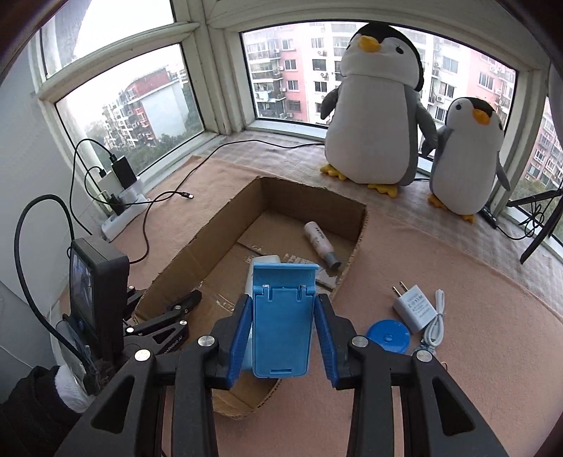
How far away from the viewer does the white plug adapter at [413, 308] sit, in centimeters? Digits only. 20.1
How far away from the viewer does the box at [310, 204] sit, in centimeters? Digits only. 29.1
How far away from the viewer does the small bottle at [320, 244] sit, in centimeters? Digits only. 26.3
How far away from the viewer does the blue round lid at [389, 339] sit, in centimeters? Digits only. 18.9
